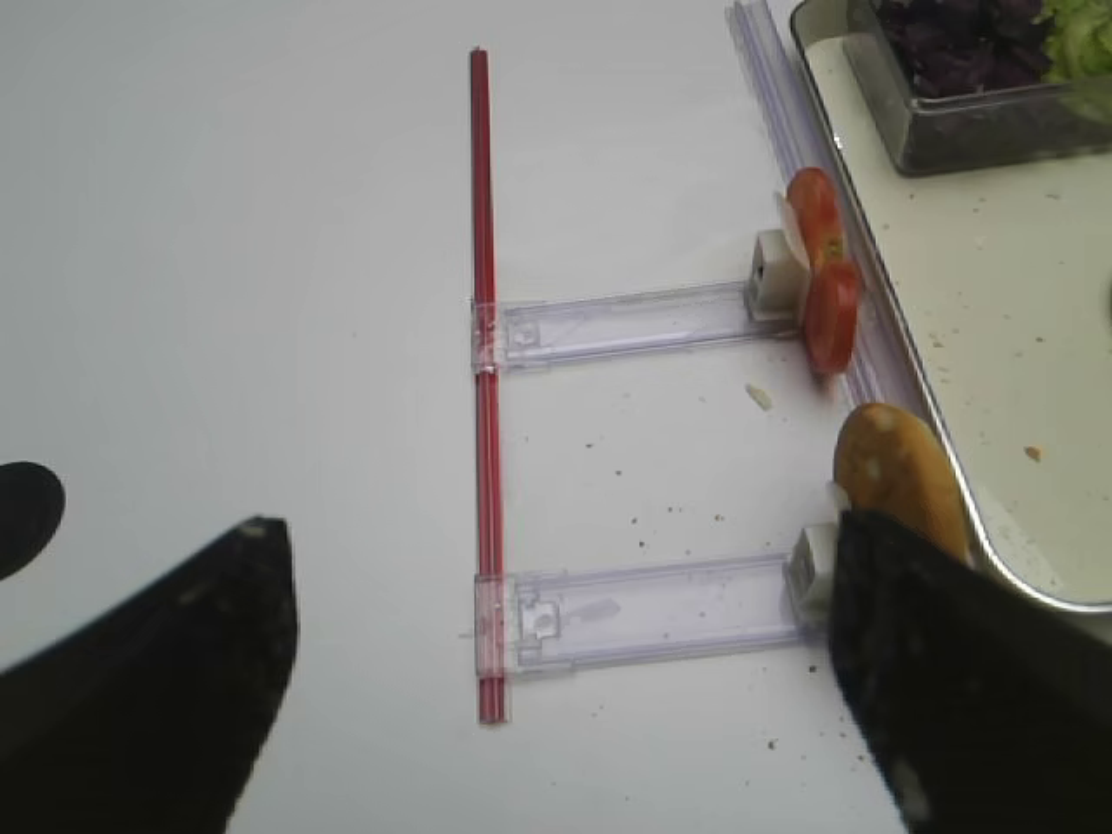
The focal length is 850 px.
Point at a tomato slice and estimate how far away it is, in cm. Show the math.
Position in the image: (836, 285)
Opposite edges: (824, 374), (835, 262)
Span in the image = √((835 − 824)² + (374 − 262)²) = 113 px
Physical span ≈ 4.6 cm
Distance = focal length × physical span / span in the image = 850 × 4.6 / 113 = 34.6 cm
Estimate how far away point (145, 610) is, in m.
0.090
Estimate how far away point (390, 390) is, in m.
0.400
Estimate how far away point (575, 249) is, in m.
0.435
